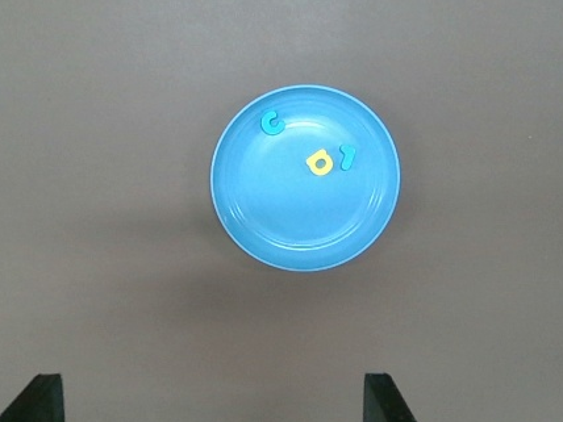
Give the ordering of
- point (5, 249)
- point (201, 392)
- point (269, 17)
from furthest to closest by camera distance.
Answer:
point (201, 392), point (5, 249), point (269, 17)

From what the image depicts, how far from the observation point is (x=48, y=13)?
50.6 centimetres

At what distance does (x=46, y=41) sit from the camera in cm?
51.2

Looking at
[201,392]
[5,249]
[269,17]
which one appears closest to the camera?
[269,17]

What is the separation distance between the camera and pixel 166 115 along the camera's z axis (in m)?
0.54

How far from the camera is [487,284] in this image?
0.59m

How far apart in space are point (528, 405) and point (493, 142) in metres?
0.32

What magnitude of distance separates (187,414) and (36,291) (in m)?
0.23

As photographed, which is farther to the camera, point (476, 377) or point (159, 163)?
point (476, 377)

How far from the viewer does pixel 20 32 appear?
0.51 meters

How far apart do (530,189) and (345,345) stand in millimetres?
268

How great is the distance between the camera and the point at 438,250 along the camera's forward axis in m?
0.58

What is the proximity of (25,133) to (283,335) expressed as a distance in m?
0.37

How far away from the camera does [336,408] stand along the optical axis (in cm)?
61.8

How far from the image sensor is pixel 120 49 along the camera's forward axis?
51.8 centimetres

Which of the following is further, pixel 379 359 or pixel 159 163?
pixel 379 359

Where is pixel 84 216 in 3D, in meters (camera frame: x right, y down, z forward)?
(-0.219, 0.006, 0.554)

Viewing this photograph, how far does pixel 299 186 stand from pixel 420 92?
161 mm

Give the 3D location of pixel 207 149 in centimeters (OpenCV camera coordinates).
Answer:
(-8.1, -6.7, 54.5)

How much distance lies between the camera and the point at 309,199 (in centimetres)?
55.6

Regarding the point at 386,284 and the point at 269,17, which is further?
the point at 386,284

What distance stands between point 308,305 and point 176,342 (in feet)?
0.52

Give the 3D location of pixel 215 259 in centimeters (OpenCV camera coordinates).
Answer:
(-7.5, 5.4, 57.2)
